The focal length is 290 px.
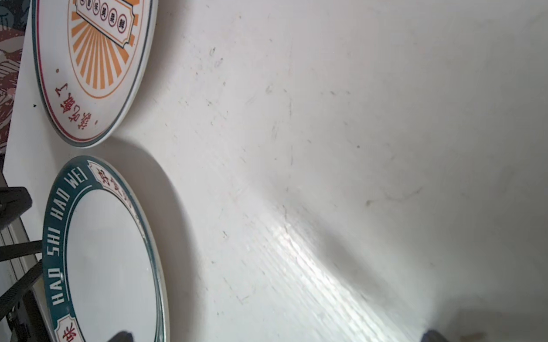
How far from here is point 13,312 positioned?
1.113 feet

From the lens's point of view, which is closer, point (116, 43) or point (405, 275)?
point (405, 275)

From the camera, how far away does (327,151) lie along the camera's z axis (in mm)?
119

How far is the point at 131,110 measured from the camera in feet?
0.669

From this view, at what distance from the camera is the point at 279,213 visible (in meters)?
0.134

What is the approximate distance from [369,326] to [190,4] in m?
0.173

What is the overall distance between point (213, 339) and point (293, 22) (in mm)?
158

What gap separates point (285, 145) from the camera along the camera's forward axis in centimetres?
13.1

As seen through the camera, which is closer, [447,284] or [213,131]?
[447,284]

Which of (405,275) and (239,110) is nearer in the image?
(405,275)

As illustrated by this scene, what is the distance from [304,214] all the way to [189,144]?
0.080 m

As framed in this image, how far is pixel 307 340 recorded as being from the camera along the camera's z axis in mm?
128

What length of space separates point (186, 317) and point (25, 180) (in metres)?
0.292

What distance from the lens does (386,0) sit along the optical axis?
10.5 centimetres

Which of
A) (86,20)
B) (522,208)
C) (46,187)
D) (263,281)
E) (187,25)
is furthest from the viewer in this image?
(46,187)

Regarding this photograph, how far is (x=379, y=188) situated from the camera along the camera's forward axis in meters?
0.108

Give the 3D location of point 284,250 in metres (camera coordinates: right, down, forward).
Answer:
(0.005, 0.034, 0.133)

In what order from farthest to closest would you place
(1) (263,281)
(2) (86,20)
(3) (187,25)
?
(2) (86,20)
(3) (187,25)
(1) (263,281)

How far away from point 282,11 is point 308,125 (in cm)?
4.9

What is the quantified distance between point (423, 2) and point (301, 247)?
3.79 inches

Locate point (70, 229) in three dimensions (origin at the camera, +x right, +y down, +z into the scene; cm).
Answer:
(-17.1, 4.7, 24.9)

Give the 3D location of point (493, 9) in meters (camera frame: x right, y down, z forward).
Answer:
(0.065, -0.045, 0.087)

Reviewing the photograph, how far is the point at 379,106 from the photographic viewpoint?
0.107 meters
